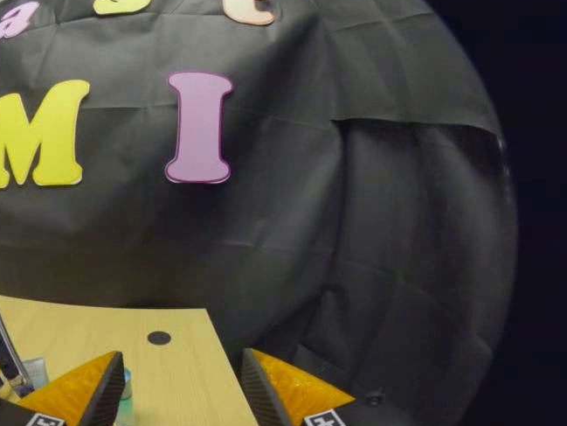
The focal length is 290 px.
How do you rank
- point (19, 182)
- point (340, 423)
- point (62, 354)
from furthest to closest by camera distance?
1. point (19, 182)
2. point (62, 354)
3. point (340, 423)

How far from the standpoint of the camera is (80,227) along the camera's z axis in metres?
0.603

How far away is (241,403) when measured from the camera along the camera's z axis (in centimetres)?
41.8

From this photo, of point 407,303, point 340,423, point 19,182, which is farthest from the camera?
point 407,303

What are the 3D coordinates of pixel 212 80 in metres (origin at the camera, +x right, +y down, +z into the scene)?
(-0.157, -0.425, 0.722)

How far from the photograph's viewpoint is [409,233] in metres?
0.813

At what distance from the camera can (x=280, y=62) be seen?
2.737 ft

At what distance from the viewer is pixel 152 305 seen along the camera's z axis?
2.379ft

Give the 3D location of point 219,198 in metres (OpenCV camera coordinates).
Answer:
(-0.171, -0.048, 0.774)

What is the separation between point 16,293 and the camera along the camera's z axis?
20.97 inches

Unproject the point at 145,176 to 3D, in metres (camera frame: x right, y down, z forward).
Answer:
(-0.338, -0.116, 0.665)

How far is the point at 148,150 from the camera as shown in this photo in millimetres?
659

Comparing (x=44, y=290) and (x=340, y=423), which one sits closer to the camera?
(x=340, y=423)

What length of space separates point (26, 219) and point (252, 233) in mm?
652

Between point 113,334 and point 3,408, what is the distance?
0.639 meters

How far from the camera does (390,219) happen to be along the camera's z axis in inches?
34.02

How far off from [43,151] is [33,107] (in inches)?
6.79

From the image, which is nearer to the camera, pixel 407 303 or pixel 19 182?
pixel 19 182

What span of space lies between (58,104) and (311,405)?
863mm

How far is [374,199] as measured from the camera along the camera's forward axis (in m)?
0.908

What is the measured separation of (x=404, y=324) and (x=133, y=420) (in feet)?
2.548

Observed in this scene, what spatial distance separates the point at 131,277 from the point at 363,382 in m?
0.865

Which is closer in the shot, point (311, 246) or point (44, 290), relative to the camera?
point (44, 290)
